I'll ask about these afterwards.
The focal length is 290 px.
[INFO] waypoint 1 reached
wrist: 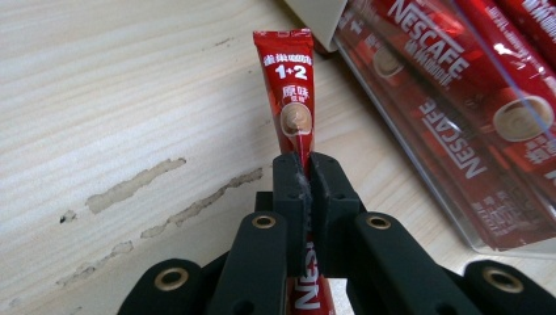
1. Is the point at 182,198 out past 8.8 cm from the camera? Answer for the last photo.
Yes
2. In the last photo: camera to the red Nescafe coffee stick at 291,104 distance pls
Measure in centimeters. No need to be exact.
Maybe 10 cm.
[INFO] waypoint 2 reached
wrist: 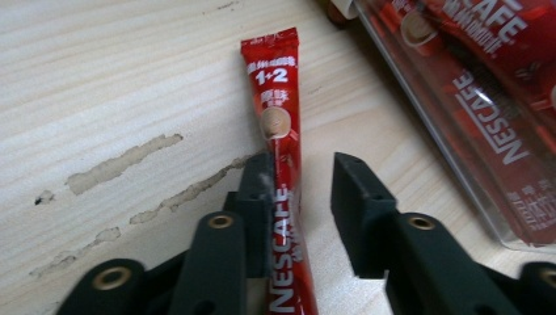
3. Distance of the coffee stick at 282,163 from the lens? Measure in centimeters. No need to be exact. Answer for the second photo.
The coffee stick at 282,163 sits about 9 cm away.
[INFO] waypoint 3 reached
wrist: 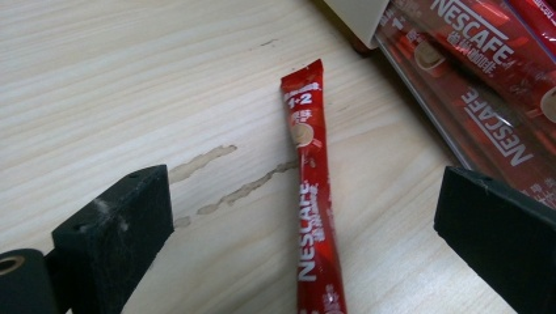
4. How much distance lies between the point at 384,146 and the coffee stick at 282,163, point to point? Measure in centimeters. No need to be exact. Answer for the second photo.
7 cm
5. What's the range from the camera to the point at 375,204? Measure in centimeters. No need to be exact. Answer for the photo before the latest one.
The camera is 7 cm from the point at 375,204.
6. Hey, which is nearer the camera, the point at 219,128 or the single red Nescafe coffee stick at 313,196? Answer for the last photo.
The nearer one is the single red Nescafe coffee stick at 313,196.
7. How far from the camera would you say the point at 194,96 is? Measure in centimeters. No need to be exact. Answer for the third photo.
Depth: 16 cm.
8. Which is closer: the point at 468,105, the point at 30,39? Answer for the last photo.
The nearer one is the point at 468,105.
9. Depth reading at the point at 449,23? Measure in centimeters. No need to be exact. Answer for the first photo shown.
Around 10 cm.
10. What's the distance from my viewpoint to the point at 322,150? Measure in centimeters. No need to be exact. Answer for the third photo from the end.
Estimated at 15 cm.
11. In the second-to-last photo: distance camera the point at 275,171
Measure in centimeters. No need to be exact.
It's about 9 cm away.
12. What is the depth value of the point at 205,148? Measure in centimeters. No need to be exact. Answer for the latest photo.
I'd estimate 15 cm.
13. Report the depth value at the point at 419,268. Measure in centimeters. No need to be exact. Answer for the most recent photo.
About 13 cm from the camera.
